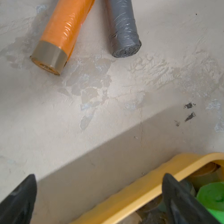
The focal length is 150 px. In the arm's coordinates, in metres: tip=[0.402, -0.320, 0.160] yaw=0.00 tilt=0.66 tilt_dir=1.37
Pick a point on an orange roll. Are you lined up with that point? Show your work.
Orange roll: at (69, 17)
Going straight down, the gripper lands at: (86, 146)
Offset right in the picture: about -0.028 m
Offset up in the picture: about 0.166 m
Picture right, in the arm's axes = (cos(yaw), sin(yaw)) = (cos(0.00), sin(0.00)) = (1.000, 0.000)
Picture up, in the arm's axes = (-sin(yaw), cos(yaw)) = (0.000, 1.000)
Move = offset right * picture right + offset up * picture up = -0.028 * (1.000, 0.000) + 0.166 * (0.000, 1.000) = (-0.028, 0.166) m
Target = tip + move = (0.402, -0.320) + (-0.028, 0.166) = (0.374, -0.154) m
Length of the move = sqrt((-0.028)^2 + 0.166^2) = 0.168 m
Lined up (within 0.02 m)? 0.168 >= 0.02, so no
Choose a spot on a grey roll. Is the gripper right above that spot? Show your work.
Grey roll: at (121, 10)
Going straight down, the gripper lands at: (86, 146)
Offset right in the picture: about 0.045 m
Offset up in the picture: about 0.182 m
Picture right, in the arm's axes = (cos(yaw), sin(yaw)) = (cos(0.00), sin(0.00)) = (1.000, 0.000)
Picture up, in the arm's axes = (-sin(yaw), cos(yaw)) = (0.000, 1.000)
Move = offset right * picture right + offset up * picture up = 0.045 * (1.000, 0.000) + 0.182 * (0.000, 1.000) = (0.045, 0.182) m
Target = tip + move = (0.402, -0.320) + (0.045, 0.182) = (0.447, -0.138) m
Length of the move = sqrt(0.045^2 + 0.182^2) = 0.187 m
Lined up (within 0.02 m)? 0.187 >= 0.02, so no
